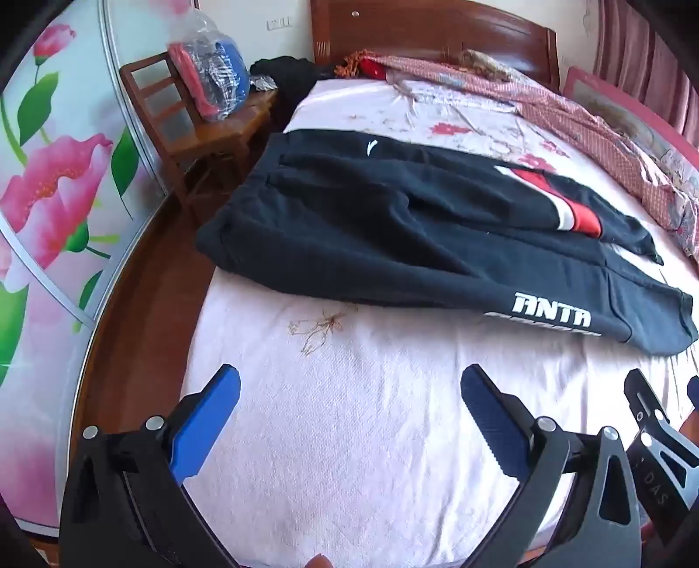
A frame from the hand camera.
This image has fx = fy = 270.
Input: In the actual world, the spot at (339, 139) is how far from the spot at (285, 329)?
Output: 13.4 inches
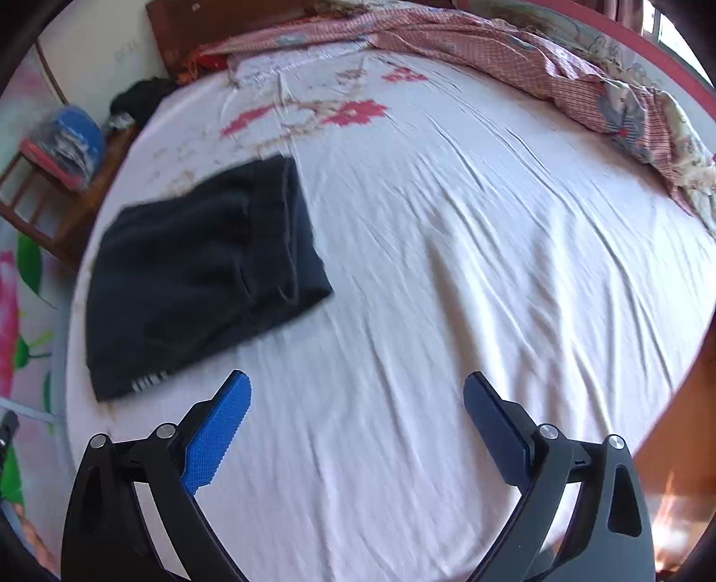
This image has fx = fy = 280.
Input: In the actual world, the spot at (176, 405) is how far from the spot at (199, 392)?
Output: 1.3 inches
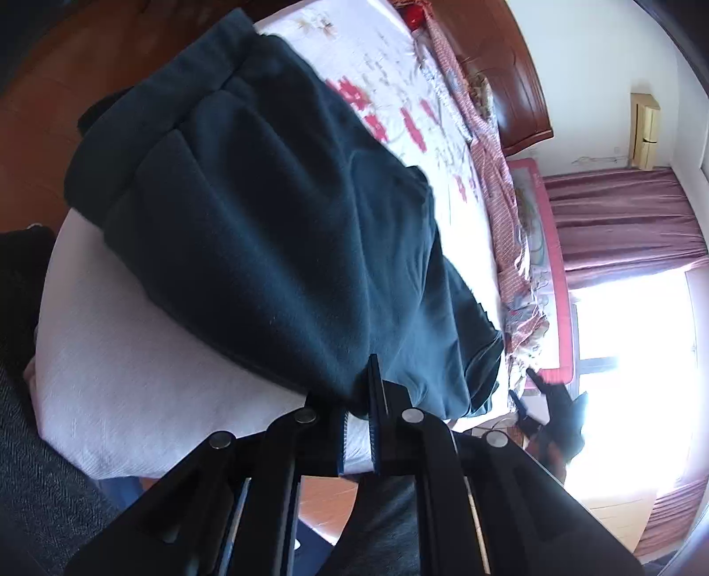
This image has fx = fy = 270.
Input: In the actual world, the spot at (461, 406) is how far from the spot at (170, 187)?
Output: 17.6 inches
